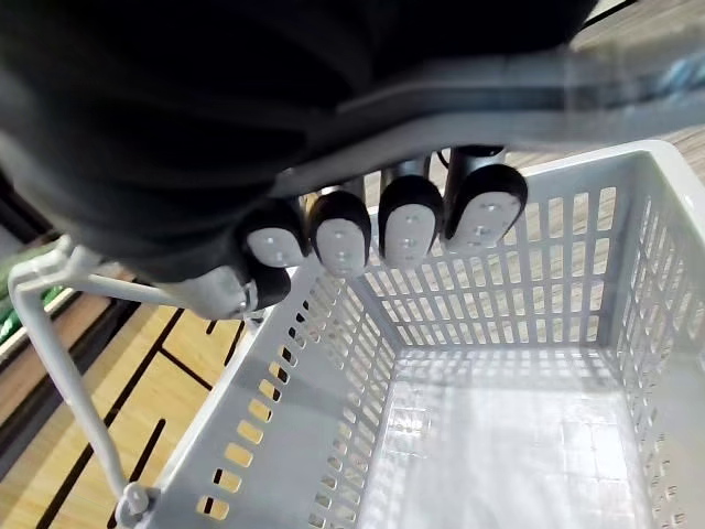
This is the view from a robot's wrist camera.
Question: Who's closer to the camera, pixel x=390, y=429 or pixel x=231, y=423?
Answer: pixel x=231, y=423

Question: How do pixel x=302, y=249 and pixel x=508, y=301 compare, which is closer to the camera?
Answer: pixel x=302, y=249

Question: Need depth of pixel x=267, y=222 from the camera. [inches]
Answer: 3

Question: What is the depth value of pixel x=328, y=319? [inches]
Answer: 12

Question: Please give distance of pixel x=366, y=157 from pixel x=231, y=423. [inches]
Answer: 8

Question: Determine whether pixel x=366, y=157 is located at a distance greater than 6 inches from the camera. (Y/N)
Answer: N

